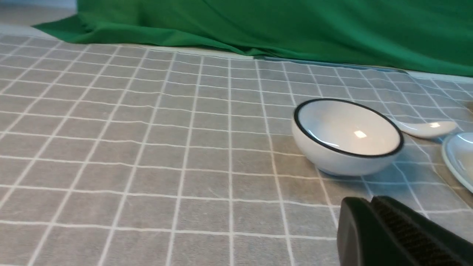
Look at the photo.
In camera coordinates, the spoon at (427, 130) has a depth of 43.1 cm.
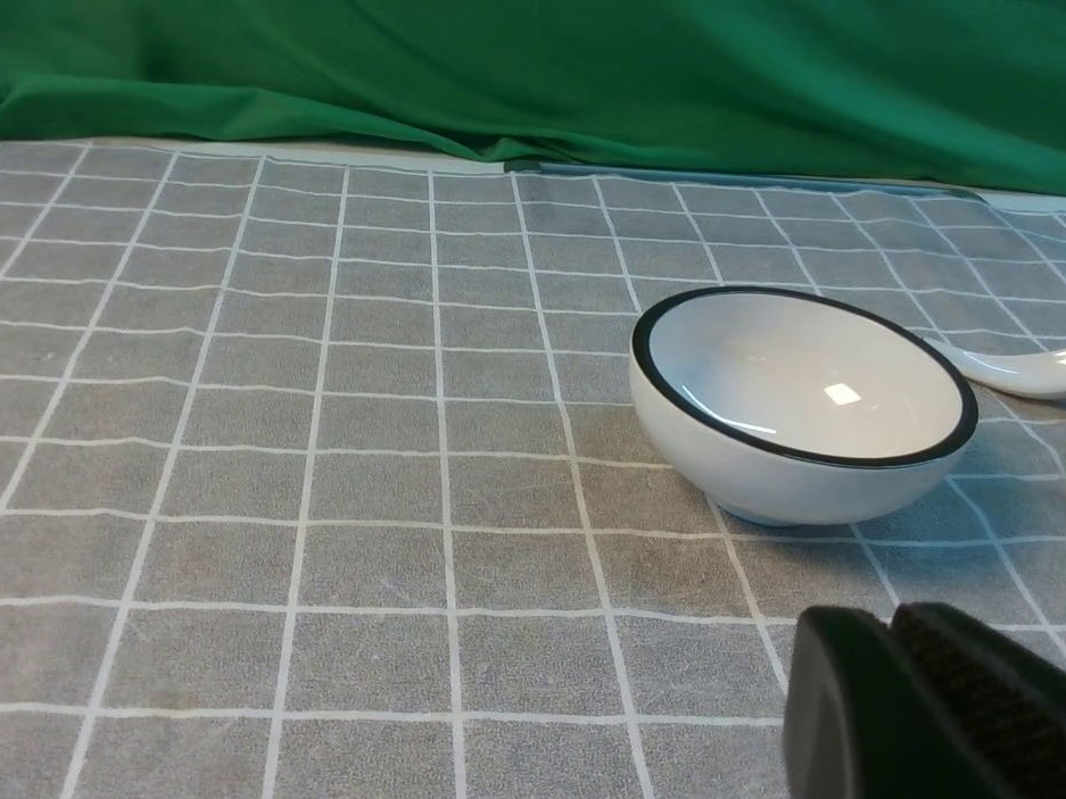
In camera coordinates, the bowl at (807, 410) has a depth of 37.0 cm.
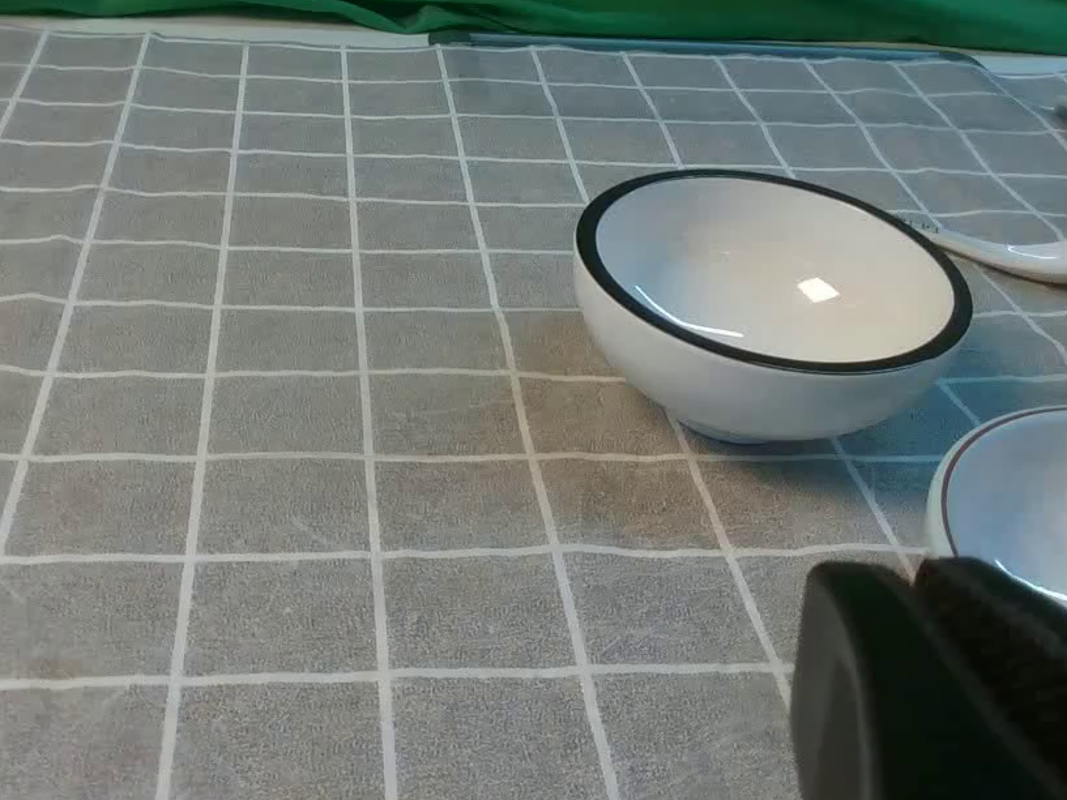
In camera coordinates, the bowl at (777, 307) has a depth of 37.0 cm.
